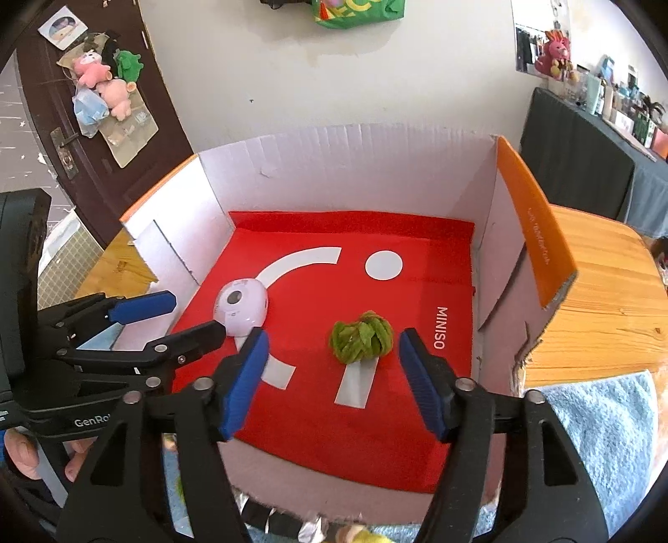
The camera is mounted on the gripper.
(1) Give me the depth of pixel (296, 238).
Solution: 0.26 m.
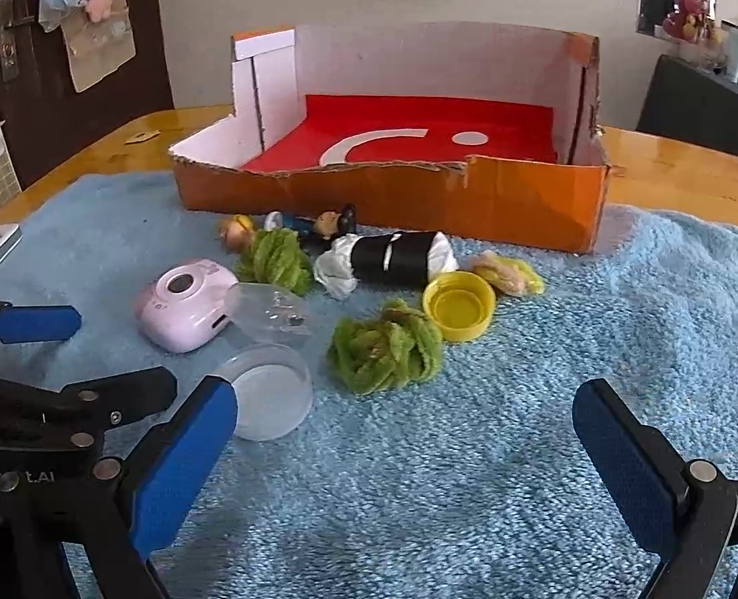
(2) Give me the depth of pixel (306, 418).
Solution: 0.15 m.
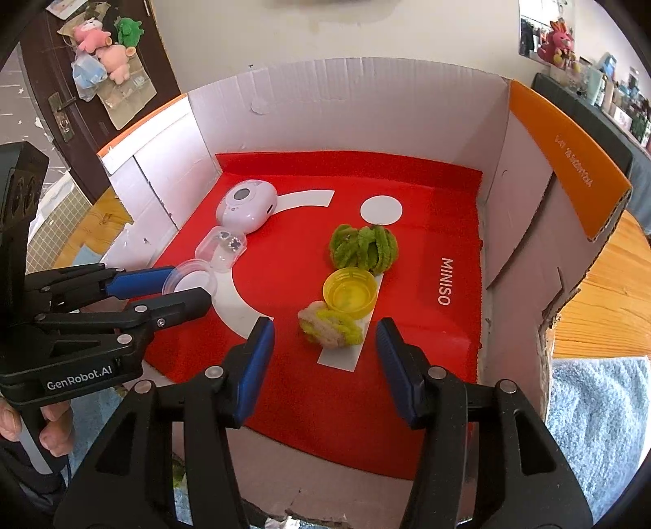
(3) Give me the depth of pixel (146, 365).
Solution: 0.13 m.
